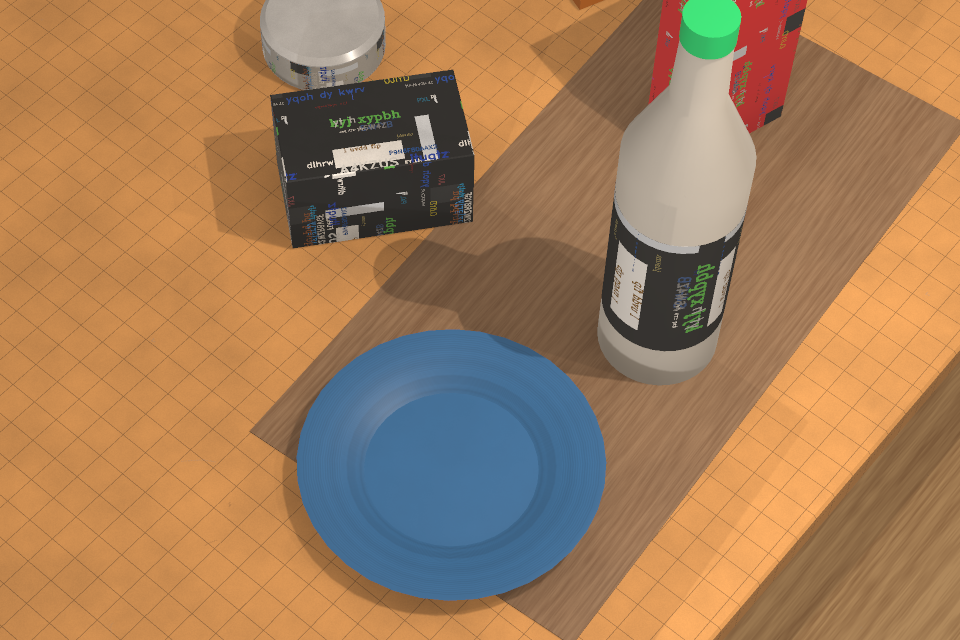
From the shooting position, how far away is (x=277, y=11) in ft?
4.569

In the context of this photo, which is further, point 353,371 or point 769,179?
point 769,179

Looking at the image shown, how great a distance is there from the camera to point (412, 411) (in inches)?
49.53

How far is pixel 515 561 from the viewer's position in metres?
1.195

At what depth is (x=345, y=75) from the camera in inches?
54.54

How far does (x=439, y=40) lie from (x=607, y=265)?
0.919 feet

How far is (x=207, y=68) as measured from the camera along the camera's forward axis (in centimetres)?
140.9

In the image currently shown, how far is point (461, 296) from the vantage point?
1.310m

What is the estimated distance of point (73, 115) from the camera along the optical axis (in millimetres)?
1385

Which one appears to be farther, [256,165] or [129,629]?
[256,165]

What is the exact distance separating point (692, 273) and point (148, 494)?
0.350m

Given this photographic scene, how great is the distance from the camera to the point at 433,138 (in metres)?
1.288

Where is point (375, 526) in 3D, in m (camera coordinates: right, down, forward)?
(-0.062, 0.122, 1.210)

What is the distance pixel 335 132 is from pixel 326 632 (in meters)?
0.316

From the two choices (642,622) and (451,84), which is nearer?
(642,622)

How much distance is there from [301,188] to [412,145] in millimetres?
75

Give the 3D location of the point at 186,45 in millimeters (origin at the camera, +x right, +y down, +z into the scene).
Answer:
(-203, -190, 1420)

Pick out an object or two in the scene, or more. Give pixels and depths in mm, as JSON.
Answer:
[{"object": "bottle", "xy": [678, 210], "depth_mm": 1123}, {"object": "plate", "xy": [451, 464], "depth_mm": 1238}]
